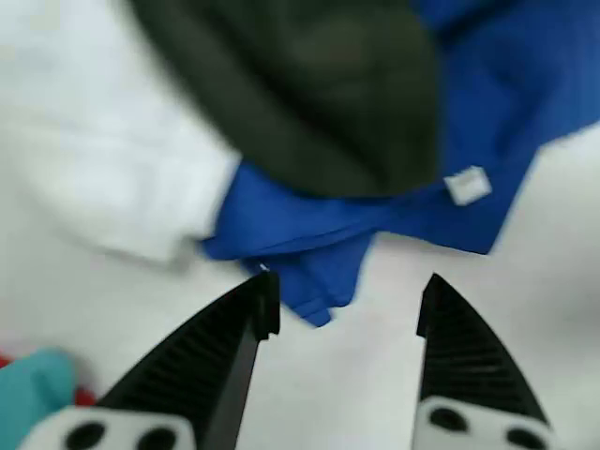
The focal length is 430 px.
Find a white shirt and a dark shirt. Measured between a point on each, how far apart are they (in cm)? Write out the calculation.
White shirt: pixel (113, 169), depth ~ 18.9 cm
Dark shirt: pixel (319, 94), depth ~ 17.0 cm
Gap in the image plane ~ 9.3 cm
Depth gap = 18.9 - 17.0 = 1.9 cm
Straight-line distance = sqrt(gap in the image plane**2 + depth gap**2) = sqrt(9.3**2 + 1.9**2) = 9.5 cm
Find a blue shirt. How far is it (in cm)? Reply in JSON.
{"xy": [375, 226], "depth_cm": 19.4}
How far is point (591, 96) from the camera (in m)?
0.168
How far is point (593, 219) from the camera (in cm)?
19.0
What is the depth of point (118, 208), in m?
0.197
